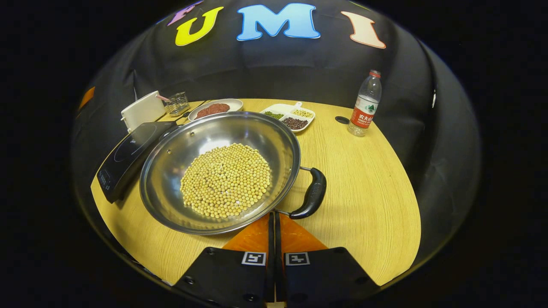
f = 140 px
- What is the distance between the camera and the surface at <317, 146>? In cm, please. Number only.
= 31.4
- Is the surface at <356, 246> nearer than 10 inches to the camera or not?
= yes
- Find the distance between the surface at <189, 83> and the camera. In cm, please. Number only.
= 57.1
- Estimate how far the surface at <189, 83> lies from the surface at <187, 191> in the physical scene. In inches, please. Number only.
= 29.6
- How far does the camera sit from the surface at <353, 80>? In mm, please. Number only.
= 435
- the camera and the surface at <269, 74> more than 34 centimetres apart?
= yes
